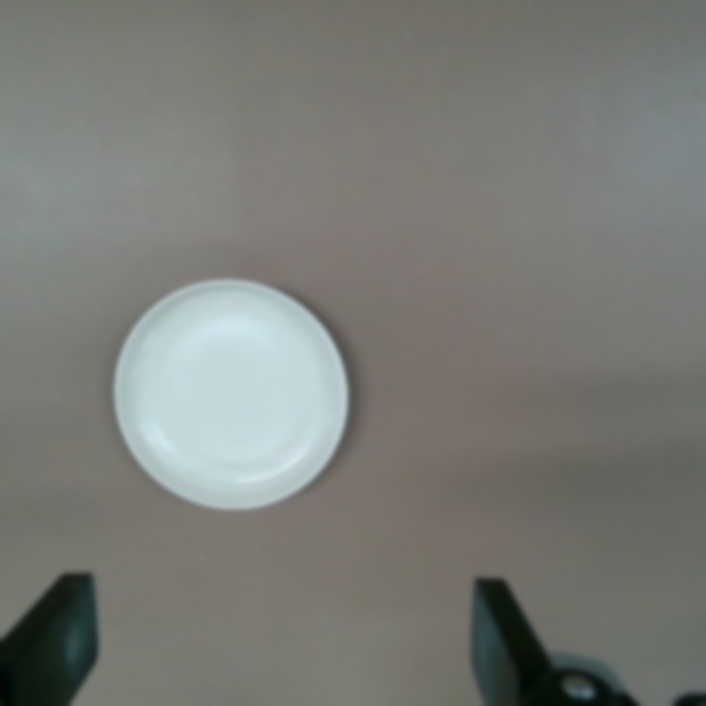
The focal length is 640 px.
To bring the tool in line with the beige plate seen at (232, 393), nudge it left.
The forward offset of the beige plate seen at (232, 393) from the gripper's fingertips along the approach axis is four hundred millimetres.
